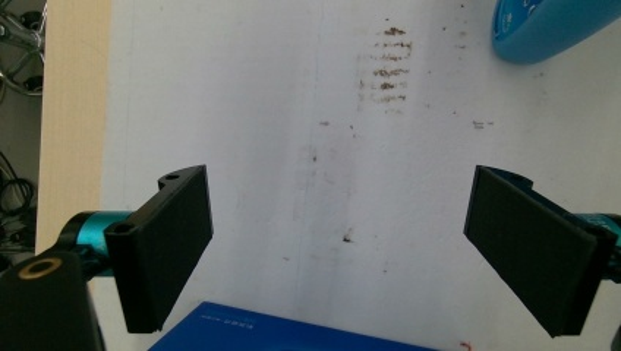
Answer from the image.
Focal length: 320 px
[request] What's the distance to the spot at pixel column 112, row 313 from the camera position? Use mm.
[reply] approximately 318 millimeters
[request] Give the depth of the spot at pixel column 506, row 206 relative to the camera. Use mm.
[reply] approximately 88 millimeters
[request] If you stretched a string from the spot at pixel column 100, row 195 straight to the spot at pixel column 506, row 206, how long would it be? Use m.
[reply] approximately 0.35 meters
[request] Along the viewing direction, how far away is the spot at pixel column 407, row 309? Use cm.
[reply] approximately 27 centimeters
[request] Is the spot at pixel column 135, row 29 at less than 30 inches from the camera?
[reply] yep
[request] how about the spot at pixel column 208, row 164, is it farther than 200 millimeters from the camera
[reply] yep
